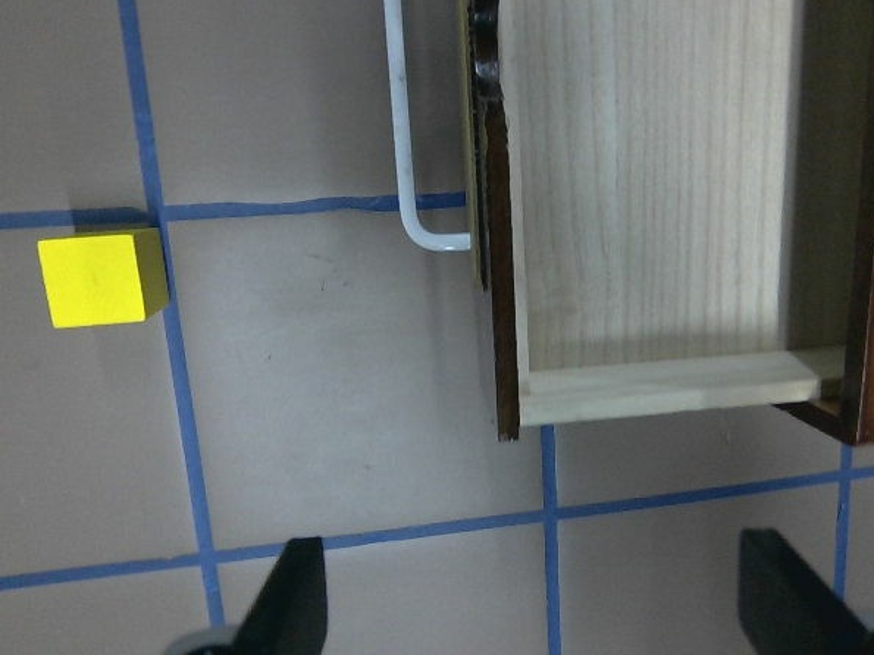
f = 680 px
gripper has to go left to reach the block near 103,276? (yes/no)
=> Yes
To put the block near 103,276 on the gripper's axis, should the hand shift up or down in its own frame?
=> Up
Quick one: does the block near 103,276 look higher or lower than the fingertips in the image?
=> Higher
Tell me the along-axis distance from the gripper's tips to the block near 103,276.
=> Approx. 21.7 centimeters
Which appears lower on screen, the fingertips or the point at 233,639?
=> The point at 233,639
